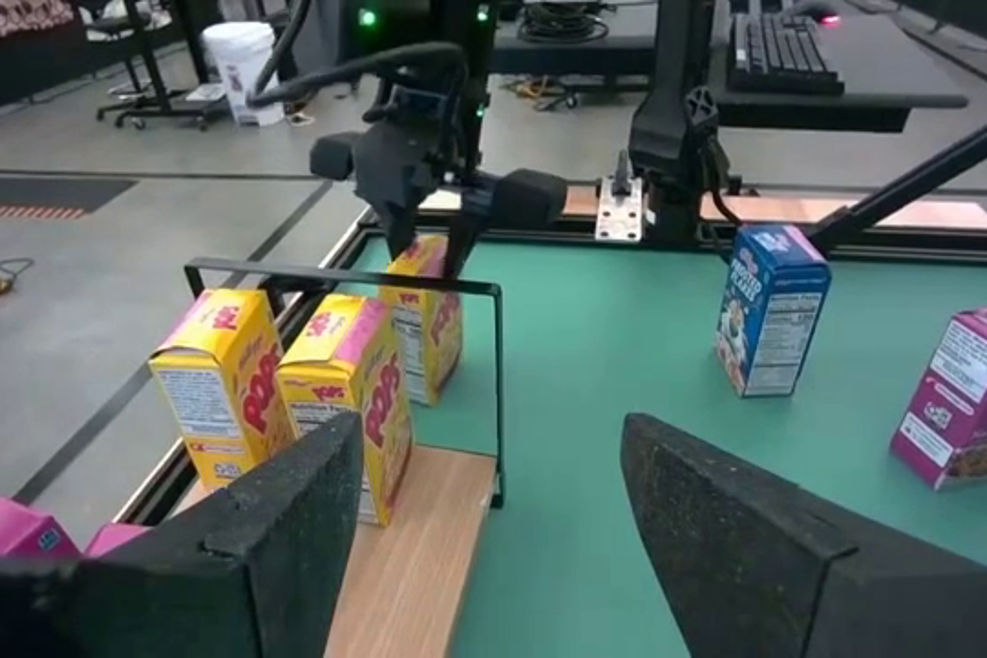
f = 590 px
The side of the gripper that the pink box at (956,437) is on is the right.
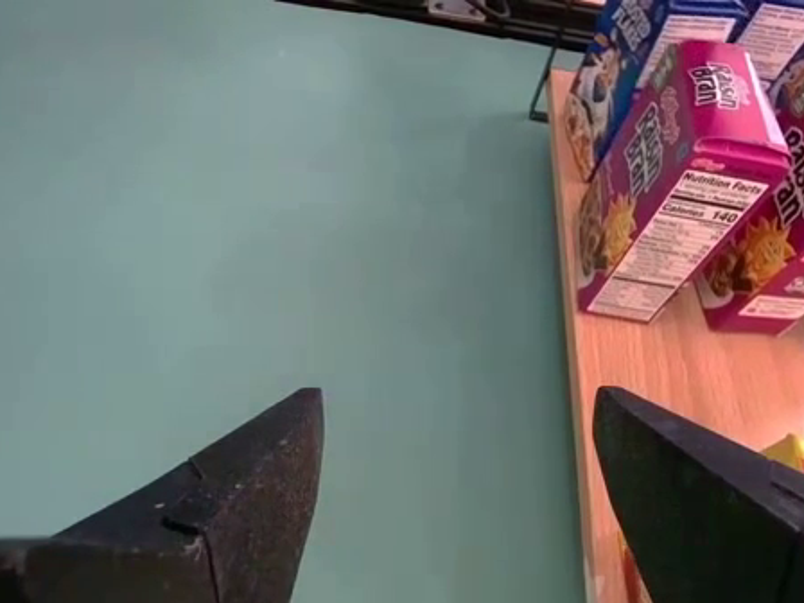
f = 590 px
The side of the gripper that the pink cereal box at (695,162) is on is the right.
